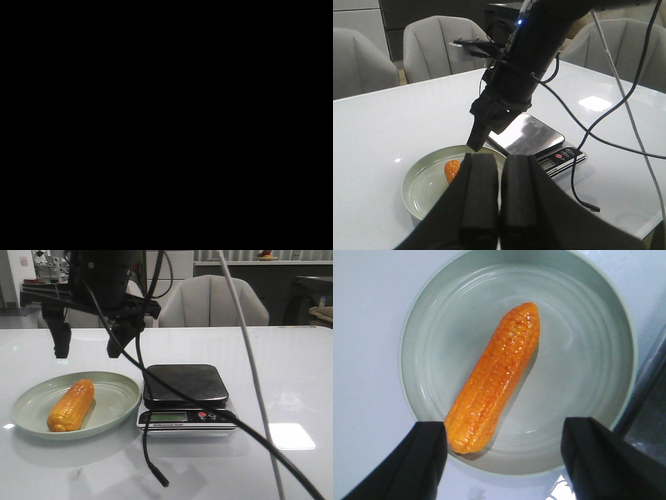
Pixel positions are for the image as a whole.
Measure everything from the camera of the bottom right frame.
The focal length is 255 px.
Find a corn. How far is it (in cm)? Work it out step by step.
Position in the image: (494, 401)
Opposite edges: (455, 452), (534, 303)
Span in the image = sqrt((534 - 455)**2 + (452 - 303)**2) = 169 px
Actual span ~ 13.2 cm
Distance from the camera = focal length * actual span / span in the image = 255 * 13.2 / 169 = 19.9 cm
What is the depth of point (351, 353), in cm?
27.1
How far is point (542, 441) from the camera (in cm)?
22.2
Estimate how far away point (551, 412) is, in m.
0.224
